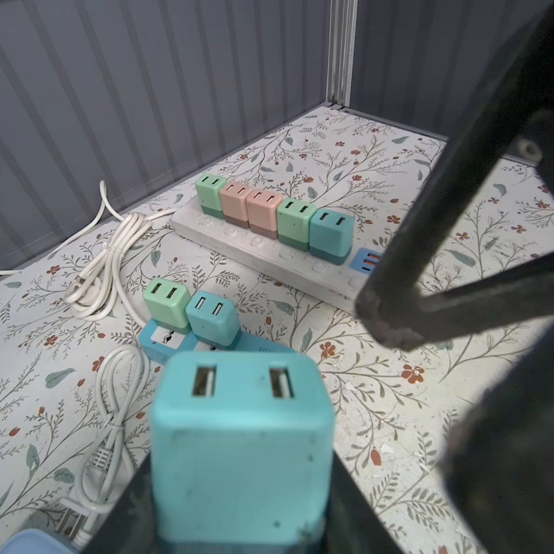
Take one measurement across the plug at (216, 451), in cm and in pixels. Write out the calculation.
Physical span ≈ 3.8 cm
Opposite edges: (151, 451), (333, 451)
Span in the image = 333 - 151 = 182 px
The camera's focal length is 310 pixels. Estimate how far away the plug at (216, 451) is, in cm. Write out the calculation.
Distance from the camera = focal length * physical span / span in the image = 310 * 3.8 / 182 = 6.5 cm
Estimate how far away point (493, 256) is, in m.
0.349
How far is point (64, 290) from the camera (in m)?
0.427
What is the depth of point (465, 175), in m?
0.074
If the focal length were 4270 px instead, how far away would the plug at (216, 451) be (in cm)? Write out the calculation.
Distance from the camera = focal length * physical span / span in the image = 4270 * 3.8 / 182 = 89.2 cm
